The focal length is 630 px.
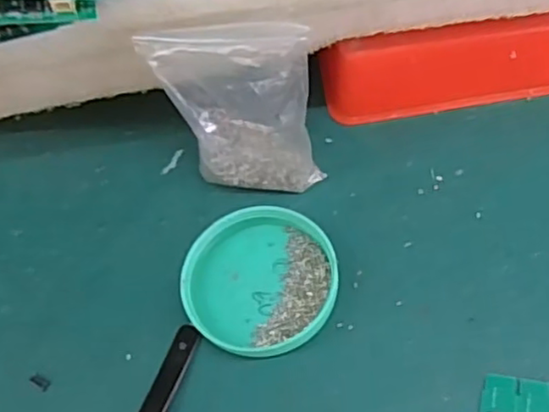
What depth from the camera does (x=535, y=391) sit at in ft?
0.779

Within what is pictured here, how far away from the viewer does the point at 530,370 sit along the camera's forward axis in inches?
9.64

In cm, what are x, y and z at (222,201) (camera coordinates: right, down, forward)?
(-2.4, -0.1, 31.3)

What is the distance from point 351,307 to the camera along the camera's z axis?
0.889ft

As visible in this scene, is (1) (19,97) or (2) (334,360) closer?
(2) (334,360)

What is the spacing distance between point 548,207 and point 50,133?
252 millimetres

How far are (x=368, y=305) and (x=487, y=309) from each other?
5.3 cm

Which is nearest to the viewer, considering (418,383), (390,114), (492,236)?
(418,383)

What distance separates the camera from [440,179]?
29.5cm

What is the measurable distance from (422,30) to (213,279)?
0.485 feet

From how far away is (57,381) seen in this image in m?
0.280

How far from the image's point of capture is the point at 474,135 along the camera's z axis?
30.4 centimetres

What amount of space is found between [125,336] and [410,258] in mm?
131

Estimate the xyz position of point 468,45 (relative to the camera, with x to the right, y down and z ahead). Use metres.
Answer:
(0.091, -0.074, 0.290)

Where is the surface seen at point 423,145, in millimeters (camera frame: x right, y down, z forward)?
(74, -30, 308)

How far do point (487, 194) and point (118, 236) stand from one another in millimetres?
176

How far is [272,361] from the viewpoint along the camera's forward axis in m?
0.264

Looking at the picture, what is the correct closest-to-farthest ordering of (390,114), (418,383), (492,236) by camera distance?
(418,383)
(492,236)
(390,114)

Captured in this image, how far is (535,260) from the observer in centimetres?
26.7

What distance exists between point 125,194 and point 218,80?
0.268 ft

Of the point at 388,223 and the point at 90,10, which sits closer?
the point at 90,10

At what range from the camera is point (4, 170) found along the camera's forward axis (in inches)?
13.41
